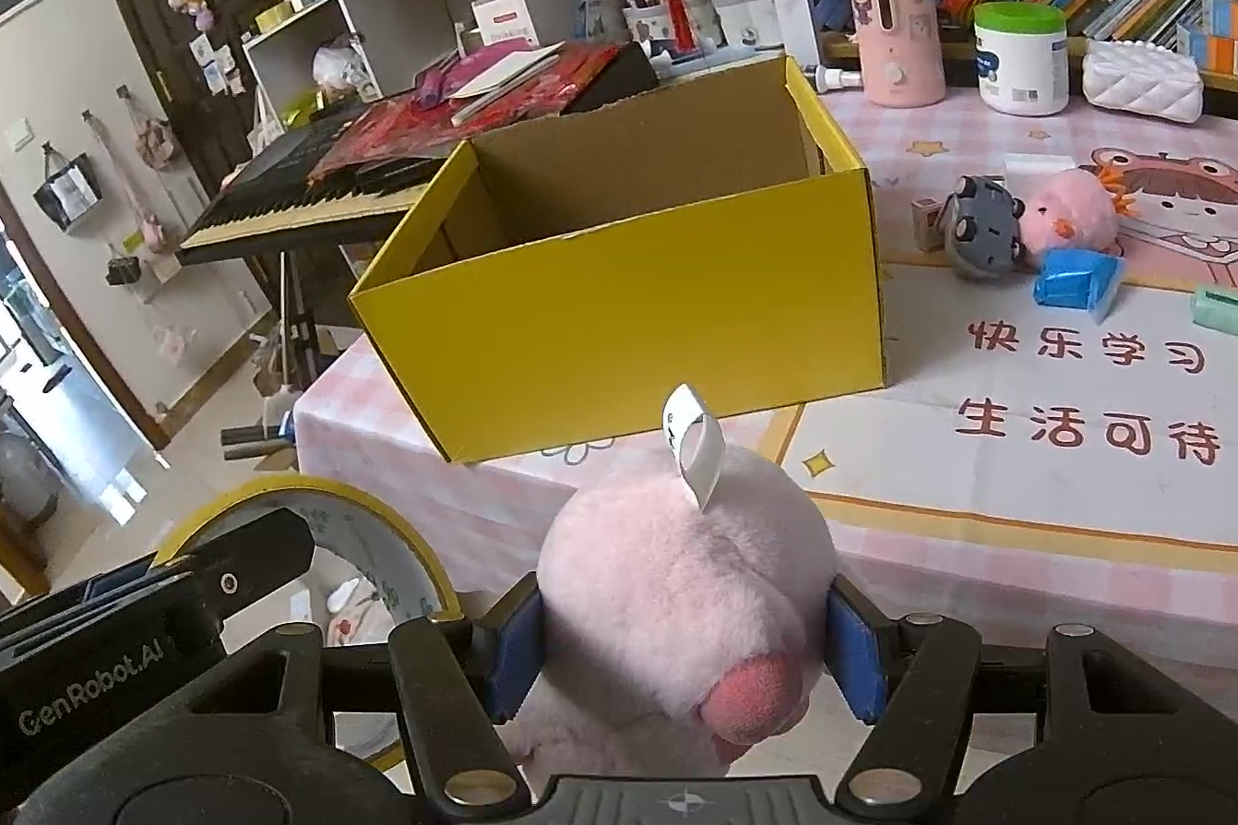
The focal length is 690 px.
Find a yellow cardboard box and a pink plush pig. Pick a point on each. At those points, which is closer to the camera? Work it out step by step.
Yellow cardboard box: at (579, 266), depth ≈ 29.0 cm
Pink plush pig: at (683, 627), depth ≈ 10.9 cm
Compare the depths: 10.9 < 29.0
Closer: pink plush pig
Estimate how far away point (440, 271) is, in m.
0.291
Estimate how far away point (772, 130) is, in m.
0.459
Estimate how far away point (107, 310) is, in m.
1.786
